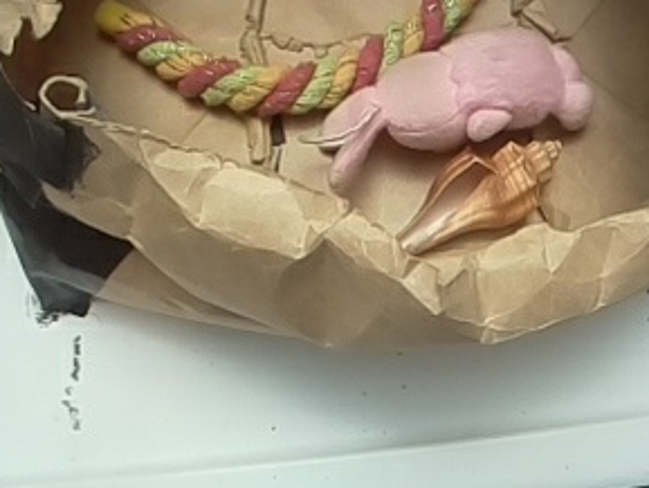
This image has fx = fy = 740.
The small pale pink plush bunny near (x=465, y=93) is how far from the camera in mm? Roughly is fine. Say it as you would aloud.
two hundred sixty-five millimetres
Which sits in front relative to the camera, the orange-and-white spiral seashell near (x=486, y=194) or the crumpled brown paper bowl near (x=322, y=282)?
the crumpled brown paper bowl
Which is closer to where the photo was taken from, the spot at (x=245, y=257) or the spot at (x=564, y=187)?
the spot at (x=245, y=257)
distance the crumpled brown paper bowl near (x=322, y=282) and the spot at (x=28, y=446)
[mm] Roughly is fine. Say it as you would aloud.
one hundred sixty-one millimetres
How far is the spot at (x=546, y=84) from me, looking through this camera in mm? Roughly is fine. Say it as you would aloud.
two hundred sixty-nine millimetres
